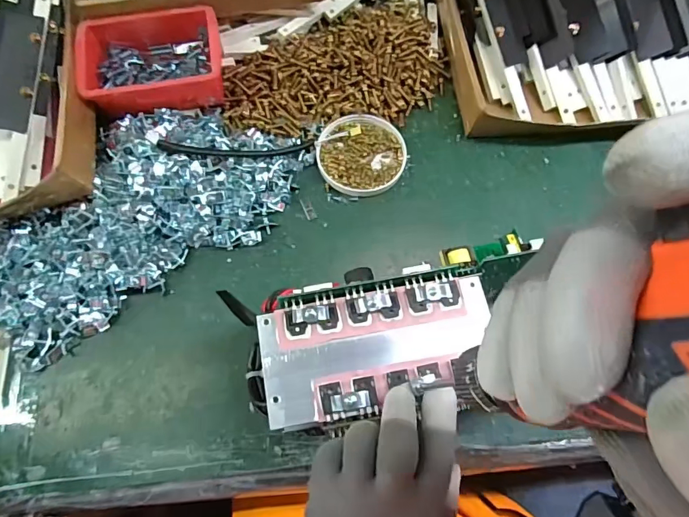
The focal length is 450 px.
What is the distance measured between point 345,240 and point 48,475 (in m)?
0.347

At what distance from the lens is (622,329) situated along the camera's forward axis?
0.102 meters

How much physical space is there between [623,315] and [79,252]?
465mm

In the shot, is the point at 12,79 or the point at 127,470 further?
the point at 12,79

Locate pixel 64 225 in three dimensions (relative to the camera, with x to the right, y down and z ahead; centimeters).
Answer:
(-27.9, -3.3, 44.4)

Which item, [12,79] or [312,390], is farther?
[12,79]

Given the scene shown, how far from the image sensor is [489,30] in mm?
508

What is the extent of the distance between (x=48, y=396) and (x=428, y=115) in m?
0.494

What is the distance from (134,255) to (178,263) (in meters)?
0.042

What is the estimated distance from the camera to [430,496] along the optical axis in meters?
0.258

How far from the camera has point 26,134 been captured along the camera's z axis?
0.446 metres

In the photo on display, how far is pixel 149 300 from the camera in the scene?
0.445 metres

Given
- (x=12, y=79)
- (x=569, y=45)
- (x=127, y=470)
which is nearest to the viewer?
(x=127, y=470)

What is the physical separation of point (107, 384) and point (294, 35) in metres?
0.432

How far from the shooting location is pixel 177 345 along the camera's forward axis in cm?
43.0

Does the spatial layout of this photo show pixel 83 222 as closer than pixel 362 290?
No

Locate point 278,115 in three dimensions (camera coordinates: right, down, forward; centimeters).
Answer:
(-7.5, -16.3, 50.9)

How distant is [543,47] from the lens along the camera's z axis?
0.519 metres

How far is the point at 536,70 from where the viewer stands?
0.520 metres

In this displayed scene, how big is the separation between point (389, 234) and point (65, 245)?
324 mm

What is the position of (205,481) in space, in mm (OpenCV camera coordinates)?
(-123, 197, 393)

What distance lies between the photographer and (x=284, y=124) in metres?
0.509

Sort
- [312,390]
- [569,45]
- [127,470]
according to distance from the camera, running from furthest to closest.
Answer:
[569,45], [127,470], [312,390]
